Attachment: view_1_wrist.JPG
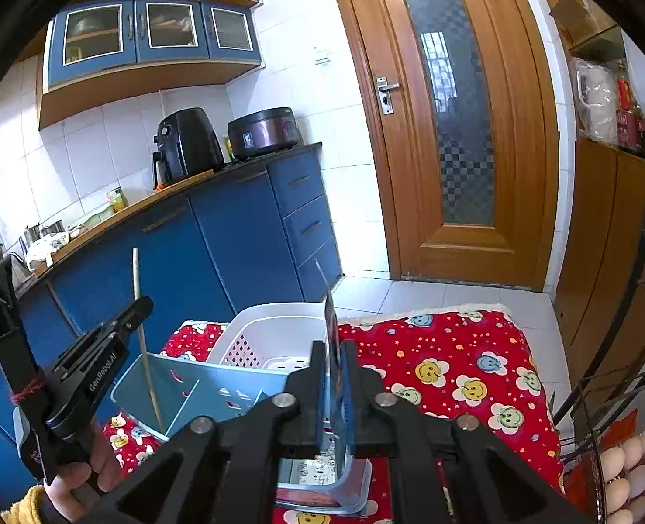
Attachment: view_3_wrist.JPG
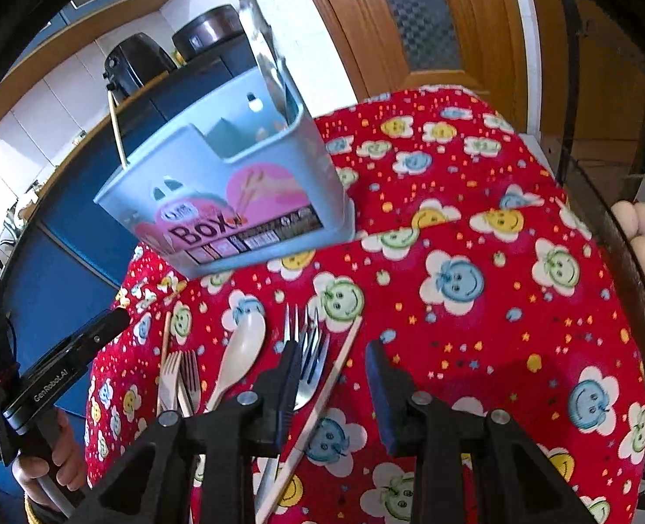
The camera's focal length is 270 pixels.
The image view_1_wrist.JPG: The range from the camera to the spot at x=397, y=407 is 68mm.
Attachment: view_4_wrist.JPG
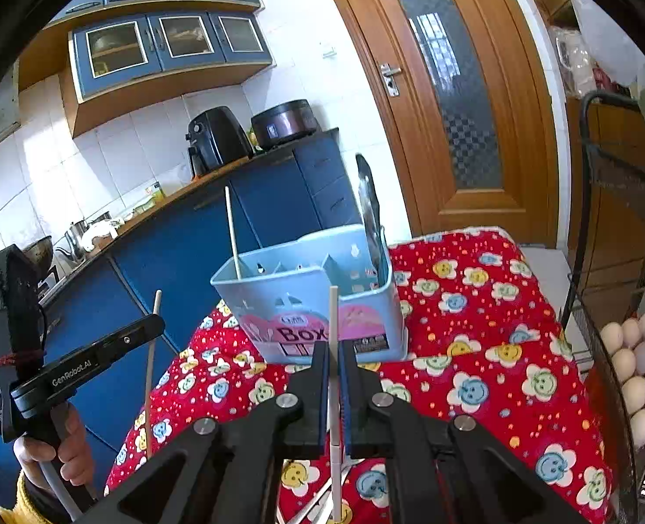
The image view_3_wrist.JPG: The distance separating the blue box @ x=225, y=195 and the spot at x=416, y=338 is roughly 145mm.
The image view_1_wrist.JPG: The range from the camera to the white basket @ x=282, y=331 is 321mm.
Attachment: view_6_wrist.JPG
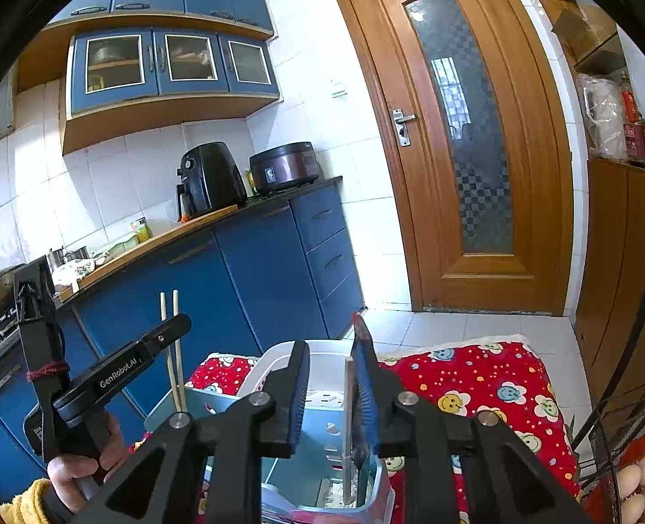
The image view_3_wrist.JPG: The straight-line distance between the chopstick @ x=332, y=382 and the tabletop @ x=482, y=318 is 93mm.
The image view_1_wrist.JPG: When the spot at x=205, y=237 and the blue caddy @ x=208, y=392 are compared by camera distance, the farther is the spot at x=205, y=237.
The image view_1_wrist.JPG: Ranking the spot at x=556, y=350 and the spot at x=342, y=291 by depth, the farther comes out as the spot at x=342, y=291.
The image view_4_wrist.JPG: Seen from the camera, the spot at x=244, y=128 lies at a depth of 1481mm.
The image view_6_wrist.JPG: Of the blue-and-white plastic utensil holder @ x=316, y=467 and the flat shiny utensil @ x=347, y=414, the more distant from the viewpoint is the blue-and-white plastic utensil holder.
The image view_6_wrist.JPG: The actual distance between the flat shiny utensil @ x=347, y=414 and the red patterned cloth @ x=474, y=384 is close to 219mm.
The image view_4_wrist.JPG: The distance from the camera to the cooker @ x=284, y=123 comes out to 1156mm.
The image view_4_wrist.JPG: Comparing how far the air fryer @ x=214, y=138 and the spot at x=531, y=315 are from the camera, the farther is the air fryer @ x=214, y=138.
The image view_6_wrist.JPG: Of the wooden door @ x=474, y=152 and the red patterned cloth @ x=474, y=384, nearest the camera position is the red patterned cloth.
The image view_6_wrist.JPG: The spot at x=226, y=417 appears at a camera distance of 64mm.
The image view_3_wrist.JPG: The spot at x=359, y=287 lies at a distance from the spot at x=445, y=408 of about 105mm.
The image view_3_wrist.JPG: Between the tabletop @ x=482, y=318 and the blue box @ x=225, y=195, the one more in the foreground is the tabletop.
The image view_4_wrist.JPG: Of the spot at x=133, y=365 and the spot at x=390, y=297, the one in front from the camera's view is the spot at x=390, y=297.
